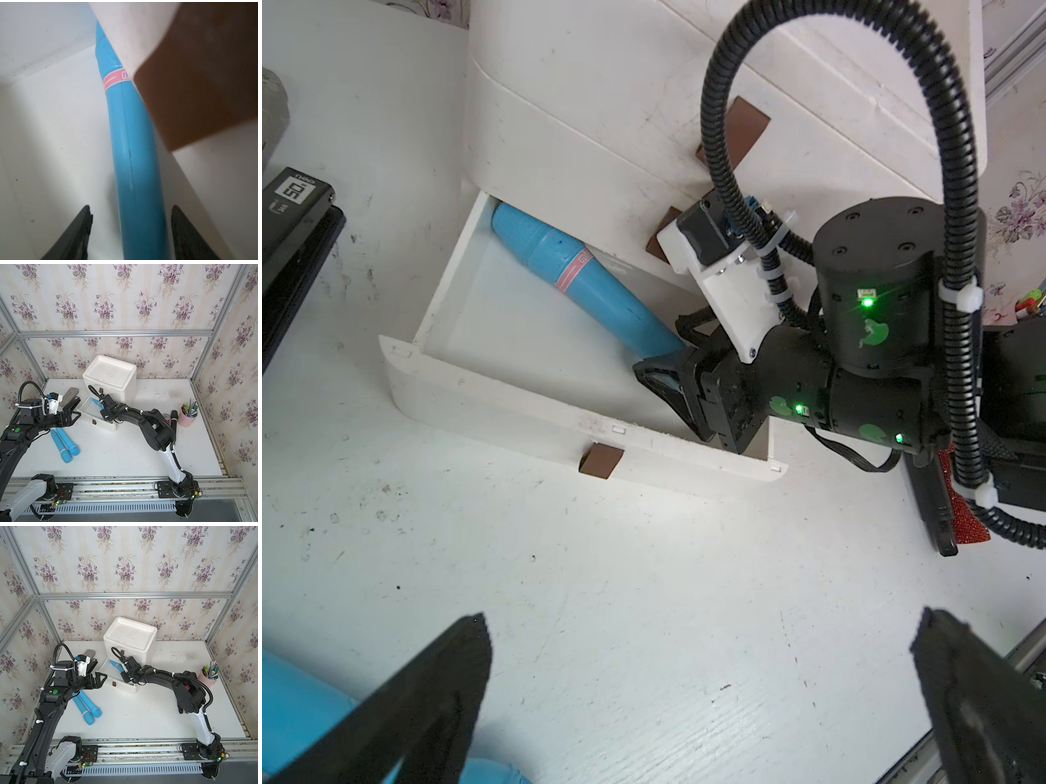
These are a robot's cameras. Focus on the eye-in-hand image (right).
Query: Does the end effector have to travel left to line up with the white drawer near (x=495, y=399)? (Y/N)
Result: Y
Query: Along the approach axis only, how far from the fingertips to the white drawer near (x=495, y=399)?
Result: 15.3 centimetres
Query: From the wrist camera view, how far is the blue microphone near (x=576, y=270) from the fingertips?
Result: 27.7 centimetres
